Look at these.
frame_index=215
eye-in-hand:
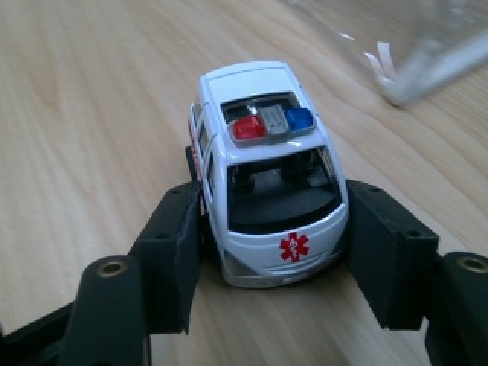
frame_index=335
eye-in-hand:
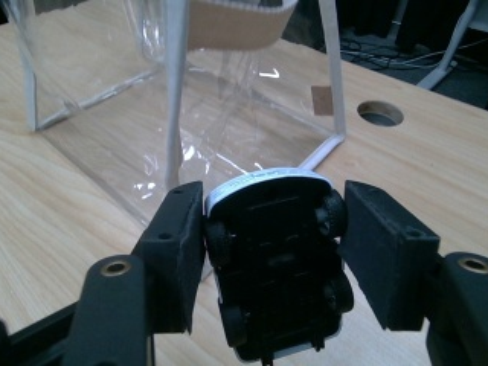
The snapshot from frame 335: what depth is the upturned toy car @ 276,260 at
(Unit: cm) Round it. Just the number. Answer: 9
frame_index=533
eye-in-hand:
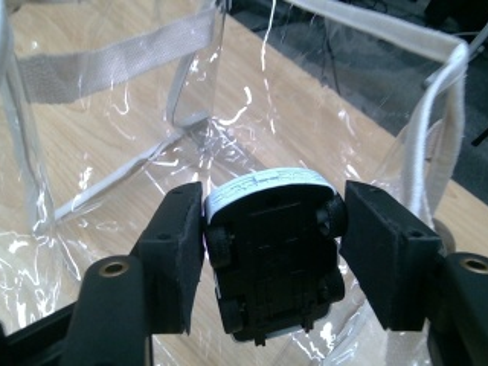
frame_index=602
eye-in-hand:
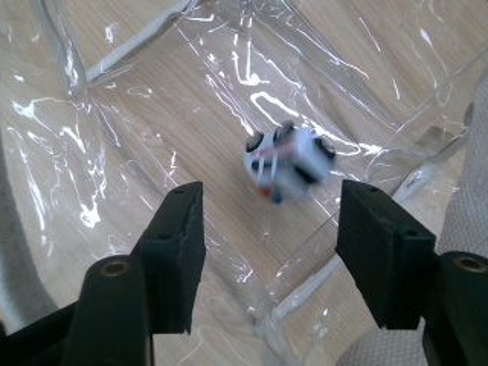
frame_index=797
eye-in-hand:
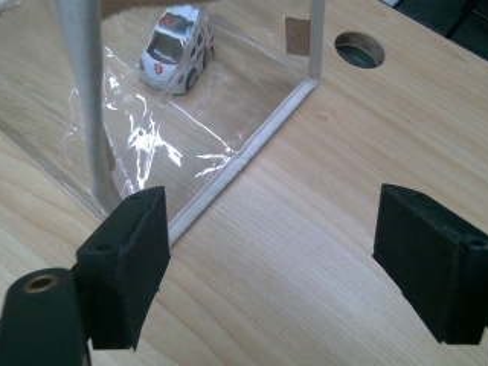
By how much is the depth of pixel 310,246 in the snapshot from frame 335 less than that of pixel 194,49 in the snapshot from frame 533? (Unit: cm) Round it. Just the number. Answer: 16
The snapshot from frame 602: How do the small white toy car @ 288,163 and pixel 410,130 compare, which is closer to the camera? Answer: small white toy car @ 288,163
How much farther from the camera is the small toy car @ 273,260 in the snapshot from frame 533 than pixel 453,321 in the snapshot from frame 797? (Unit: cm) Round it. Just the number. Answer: 3
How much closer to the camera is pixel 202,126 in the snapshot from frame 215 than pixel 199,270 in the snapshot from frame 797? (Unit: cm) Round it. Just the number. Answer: 11
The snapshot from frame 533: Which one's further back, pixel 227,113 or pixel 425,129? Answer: pixel 227,113
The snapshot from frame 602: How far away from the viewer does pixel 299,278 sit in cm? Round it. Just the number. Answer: 26
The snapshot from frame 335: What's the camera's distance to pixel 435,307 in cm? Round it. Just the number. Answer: 7
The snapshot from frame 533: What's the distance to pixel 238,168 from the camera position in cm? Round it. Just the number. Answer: 33
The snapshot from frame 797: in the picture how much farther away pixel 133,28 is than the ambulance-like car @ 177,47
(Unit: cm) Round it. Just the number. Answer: 5
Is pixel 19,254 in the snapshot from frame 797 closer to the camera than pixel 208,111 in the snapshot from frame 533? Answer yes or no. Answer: yes
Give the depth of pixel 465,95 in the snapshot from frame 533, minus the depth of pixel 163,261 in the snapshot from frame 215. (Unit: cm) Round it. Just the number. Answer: 142
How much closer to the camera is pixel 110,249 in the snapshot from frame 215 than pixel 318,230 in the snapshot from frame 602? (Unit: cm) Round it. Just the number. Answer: 15
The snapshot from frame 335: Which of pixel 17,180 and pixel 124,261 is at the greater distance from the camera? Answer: pixel 17,180
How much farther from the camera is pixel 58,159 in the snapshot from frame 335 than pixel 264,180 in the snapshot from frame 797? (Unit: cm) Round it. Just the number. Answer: 7
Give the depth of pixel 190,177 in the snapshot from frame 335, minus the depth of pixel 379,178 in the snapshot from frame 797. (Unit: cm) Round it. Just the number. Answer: 4
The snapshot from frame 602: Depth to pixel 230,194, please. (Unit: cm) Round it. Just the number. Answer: 26
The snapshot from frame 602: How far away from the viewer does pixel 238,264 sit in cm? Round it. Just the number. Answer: 25
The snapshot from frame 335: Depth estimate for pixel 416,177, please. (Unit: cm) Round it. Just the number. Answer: 29
